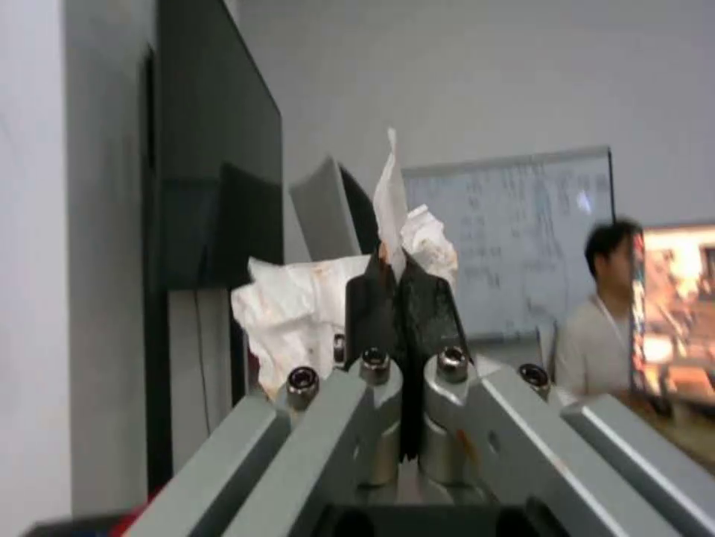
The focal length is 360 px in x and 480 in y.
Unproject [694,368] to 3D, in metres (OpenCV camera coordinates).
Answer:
(0.877, 0.197, 0.942)

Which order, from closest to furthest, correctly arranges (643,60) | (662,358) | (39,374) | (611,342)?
(39,374)
(662,358)
(611,342)
(643,60)

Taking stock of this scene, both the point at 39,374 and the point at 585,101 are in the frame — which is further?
the point at 585,101

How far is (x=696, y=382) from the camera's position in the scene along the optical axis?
943mm

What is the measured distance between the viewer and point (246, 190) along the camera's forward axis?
1136mm

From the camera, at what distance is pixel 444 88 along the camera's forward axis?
2.74m

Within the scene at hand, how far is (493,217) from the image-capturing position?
2.81 metres

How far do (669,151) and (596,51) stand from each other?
75.5 centimetres

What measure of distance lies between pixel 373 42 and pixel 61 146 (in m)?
2.46

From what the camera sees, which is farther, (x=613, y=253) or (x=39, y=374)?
(x=613, y=253)

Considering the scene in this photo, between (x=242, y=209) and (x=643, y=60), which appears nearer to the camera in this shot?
(x=242, y=209)

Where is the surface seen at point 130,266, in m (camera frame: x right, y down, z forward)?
(-0.550, -0.002, 0.867)

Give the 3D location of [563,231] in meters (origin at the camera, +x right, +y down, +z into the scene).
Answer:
(1.554, -0.205, 2.747)

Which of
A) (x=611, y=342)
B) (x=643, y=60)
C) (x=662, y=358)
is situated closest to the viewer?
(x=662, y=358)

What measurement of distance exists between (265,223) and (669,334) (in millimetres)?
1246

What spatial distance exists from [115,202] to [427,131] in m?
2.31

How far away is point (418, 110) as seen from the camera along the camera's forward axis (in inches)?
108.74

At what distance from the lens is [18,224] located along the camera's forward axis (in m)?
0.71

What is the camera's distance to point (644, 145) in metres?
2.62

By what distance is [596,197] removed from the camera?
8.868ft

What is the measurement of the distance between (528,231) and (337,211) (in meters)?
1.84

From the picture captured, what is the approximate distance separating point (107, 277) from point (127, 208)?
0.449 ft

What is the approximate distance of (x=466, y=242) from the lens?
283.8 centimetres
